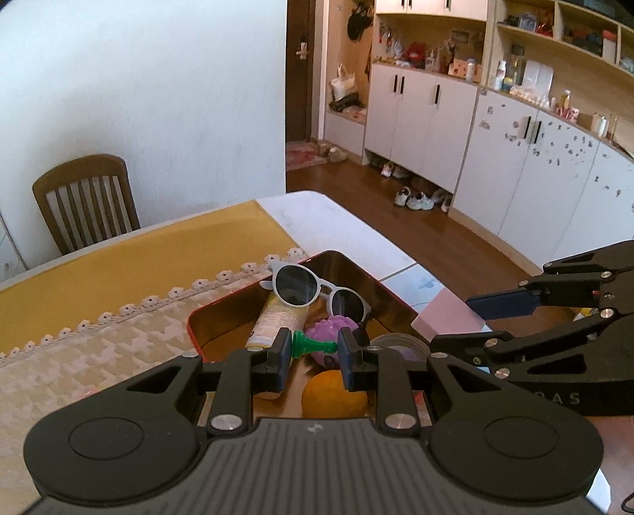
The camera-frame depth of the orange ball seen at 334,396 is 20 cm.
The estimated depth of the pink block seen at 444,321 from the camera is 17 cm.
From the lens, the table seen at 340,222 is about 49 cm away.
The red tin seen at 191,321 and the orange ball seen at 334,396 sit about 14 cm from each other.
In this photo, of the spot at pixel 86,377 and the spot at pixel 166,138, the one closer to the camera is the spot at pixel 86,377.
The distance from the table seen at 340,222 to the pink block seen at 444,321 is 34 cm.
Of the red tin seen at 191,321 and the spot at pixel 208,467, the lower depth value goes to the spot at pixel 208,467.
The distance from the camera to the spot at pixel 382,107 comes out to 208 cm.
